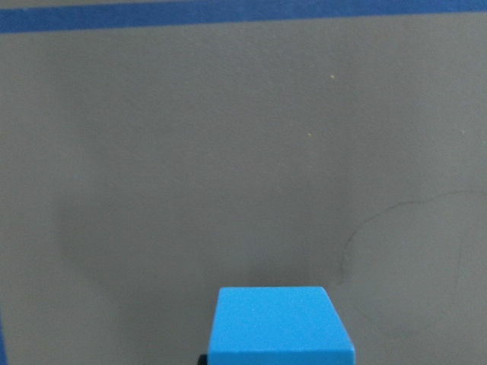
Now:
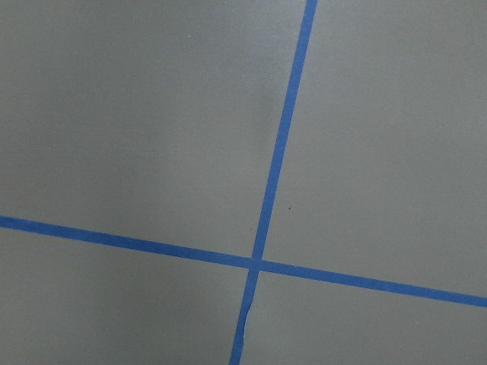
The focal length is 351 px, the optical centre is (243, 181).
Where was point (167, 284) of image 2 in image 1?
out of view
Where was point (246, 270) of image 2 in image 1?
out of view
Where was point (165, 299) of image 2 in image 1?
out of view
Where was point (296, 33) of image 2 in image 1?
out of view
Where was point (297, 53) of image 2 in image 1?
out of view
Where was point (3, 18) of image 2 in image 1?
out of view
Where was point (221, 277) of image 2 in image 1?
out of view
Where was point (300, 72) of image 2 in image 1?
out of view
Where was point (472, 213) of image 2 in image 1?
out of view
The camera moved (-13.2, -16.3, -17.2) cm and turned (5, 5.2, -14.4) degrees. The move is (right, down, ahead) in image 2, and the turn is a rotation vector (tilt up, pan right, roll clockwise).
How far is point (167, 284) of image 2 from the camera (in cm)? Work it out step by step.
In image 1: out of view, so can't triangulate
Depth by eye ≈ 31.8 cm
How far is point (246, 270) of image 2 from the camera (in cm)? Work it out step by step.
In image 1: out of view, so can't triangulate
Depth by eye ≈ 32.7 cm
